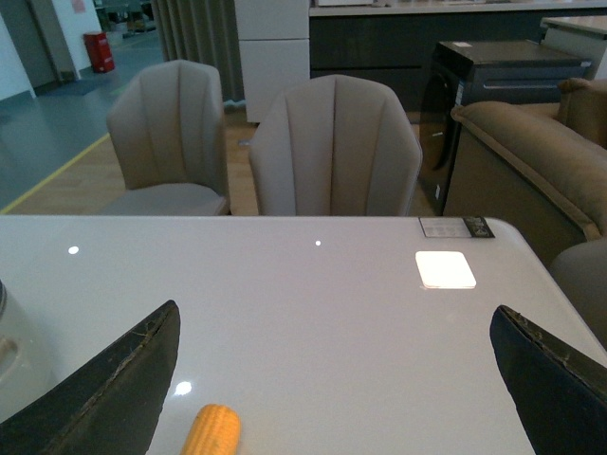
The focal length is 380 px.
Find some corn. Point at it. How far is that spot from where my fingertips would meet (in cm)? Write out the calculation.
Where the fingertips would meet: at (333, 316), depth ≈ 10.0 cm
Corn: at (213, 435), depth ≈ 36.5 cm
Forward = object depth - fingertip depth = 36.5 - 10.0 = 26.5 cm
Right of the fingertips ≈ -9.6 cm
Down from the fingertips ≈ 17.6 cm
Total distance = sqrt(forward^2 + right^2 + down^2) = sqrt(26.5^2 + (-9.6)^2 + 17.6^2) = 33.2 cm
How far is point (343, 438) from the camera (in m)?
0.419
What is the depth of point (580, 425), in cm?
7.2
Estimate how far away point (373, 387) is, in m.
0.478
